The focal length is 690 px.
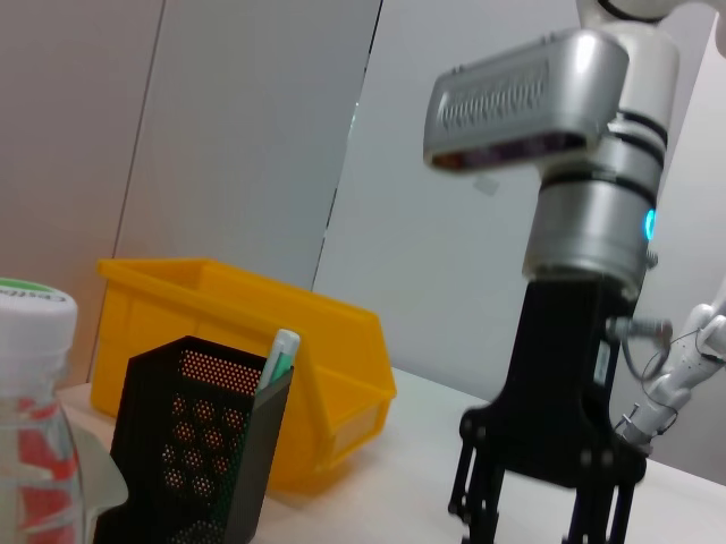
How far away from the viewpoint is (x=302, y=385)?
47.0 centimetres

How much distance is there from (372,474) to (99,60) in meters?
0.386

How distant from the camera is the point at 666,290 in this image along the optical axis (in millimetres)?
2376

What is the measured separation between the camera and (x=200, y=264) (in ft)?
2.112

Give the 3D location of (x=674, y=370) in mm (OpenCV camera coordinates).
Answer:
(842, 252, 1840)

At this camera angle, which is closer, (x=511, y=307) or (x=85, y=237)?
(x=85, y=237)

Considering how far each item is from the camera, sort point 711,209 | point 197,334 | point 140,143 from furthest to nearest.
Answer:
point 711,209, point 140,143, point 197,334

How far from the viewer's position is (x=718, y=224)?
230.0cm

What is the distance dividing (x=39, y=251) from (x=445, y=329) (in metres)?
0.536

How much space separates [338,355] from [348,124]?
0.428 metres

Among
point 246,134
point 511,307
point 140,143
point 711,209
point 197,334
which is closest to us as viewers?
point 197,334

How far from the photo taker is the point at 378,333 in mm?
587

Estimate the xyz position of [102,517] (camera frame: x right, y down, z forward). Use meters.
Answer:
(-0.134, 0.129, 0.371)

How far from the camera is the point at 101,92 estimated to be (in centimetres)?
53.0

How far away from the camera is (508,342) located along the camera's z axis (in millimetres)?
885

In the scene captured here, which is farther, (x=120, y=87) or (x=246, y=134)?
(x=246, y=134)

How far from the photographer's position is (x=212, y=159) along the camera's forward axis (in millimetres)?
678

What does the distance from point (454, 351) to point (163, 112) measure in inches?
19.41

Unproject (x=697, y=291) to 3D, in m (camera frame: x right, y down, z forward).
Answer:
(1.149, 0.057, 2.344)

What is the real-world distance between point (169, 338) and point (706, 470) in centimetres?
239.2

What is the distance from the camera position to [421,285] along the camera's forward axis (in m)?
0.919

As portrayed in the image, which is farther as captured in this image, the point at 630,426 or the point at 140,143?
the point at 630,426

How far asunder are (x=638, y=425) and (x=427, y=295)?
129.7 cm
